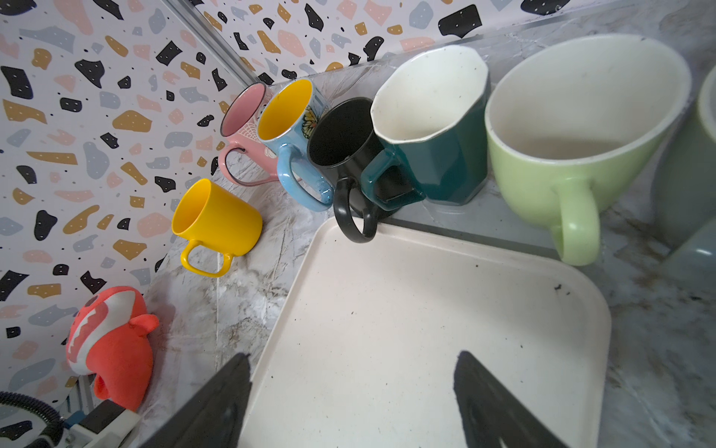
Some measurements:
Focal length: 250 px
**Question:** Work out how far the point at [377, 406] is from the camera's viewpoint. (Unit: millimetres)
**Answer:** 214mm from the camera.

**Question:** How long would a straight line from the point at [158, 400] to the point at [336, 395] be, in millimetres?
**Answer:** Close to 311mm.

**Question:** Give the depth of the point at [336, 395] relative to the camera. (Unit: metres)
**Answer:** Its depth is about 0.235m.

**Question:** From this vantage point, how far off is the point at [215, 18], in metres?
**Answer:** Estimated at 0.551m.

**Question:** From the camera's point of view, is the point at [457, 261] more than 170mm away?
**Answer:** Yes

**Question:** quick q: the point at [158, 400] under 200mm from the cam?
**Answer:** No

